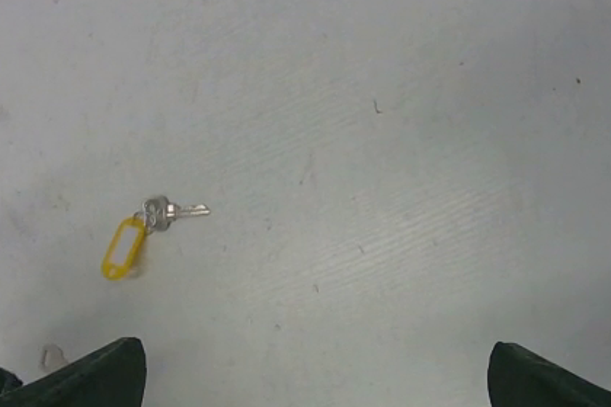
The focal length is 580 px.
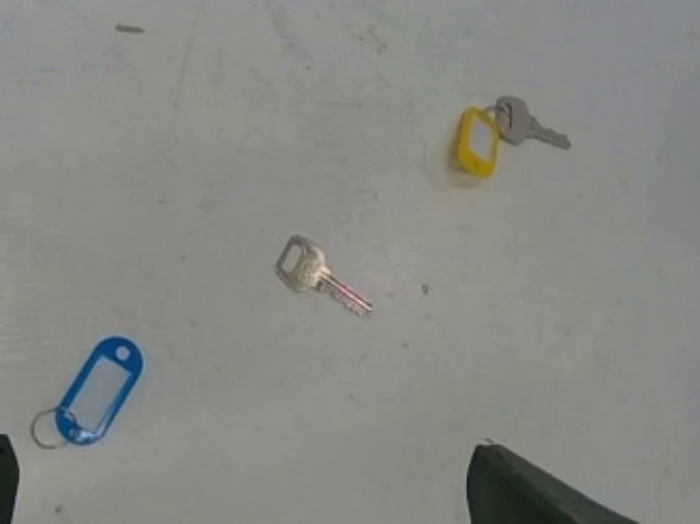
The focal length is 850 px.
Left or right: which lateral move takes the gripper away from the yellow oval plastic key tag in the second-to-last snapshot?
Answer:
Right.
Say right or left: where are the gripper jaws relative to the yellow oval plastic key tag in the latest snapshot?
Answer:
Left.
